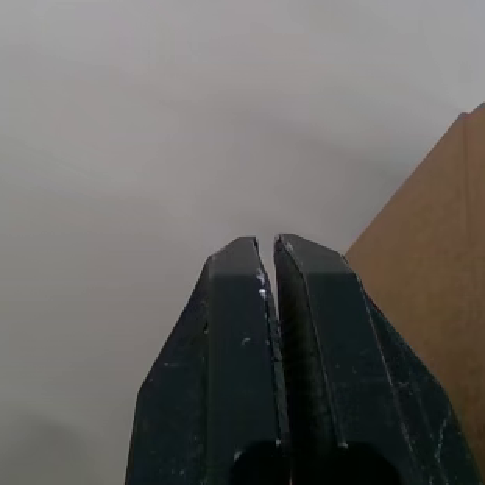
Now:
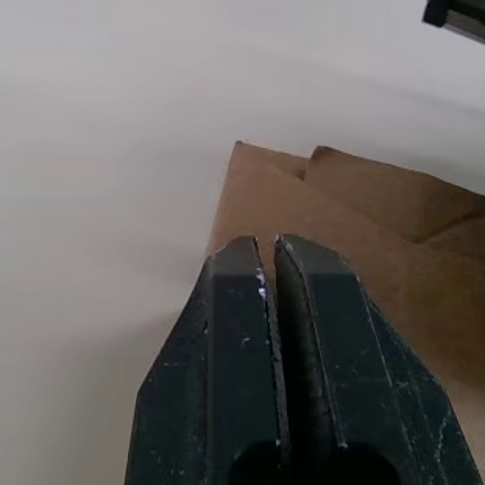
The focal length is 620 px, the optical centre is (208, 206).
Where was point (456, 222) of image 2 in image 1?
moved
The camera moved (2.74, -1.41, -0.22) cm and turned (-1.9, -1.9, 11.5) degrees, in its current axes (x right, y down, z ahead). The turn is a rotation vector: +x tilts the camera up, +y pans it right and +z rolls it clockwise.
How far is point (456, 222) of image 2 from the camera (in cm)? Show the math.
Same point in image 1: it moved, so can't triangulate
Estimated depth ≈ 12.2 cm
